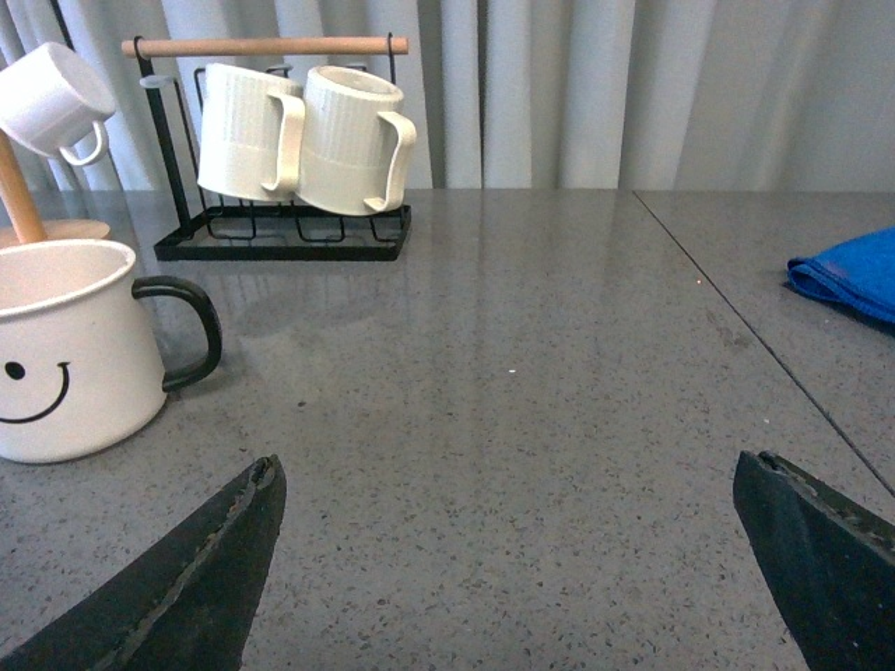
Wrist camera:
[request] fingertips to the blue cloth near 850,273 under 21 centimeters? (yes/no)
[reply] No
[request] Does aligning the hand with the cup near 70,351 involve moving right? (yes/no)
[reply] No
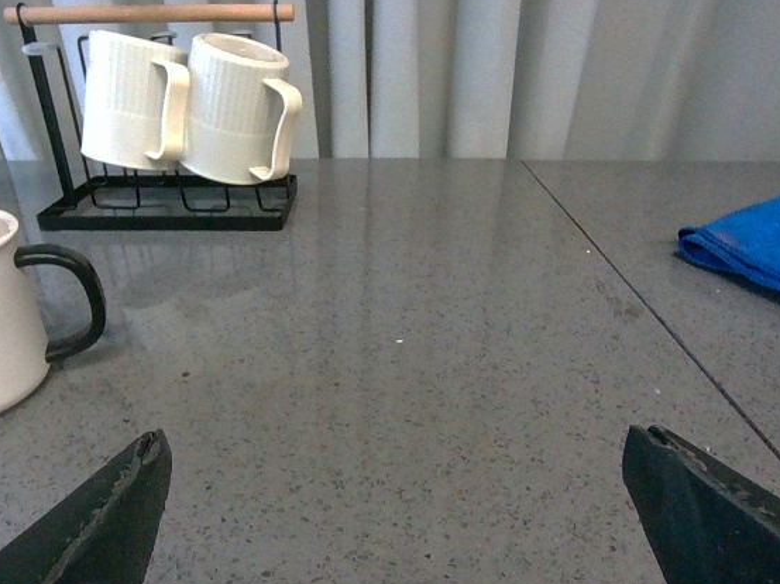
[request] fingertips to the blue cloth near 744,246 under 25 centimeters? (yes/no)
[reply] No
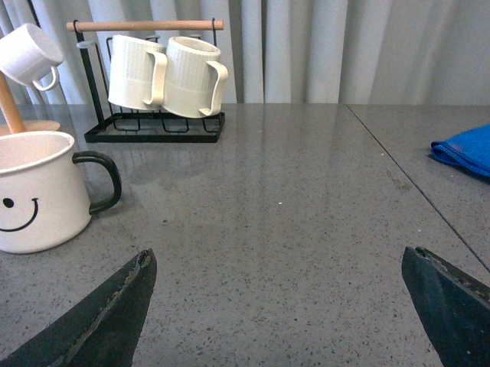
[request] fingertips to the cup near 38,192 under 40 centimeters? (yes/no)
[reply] Yes
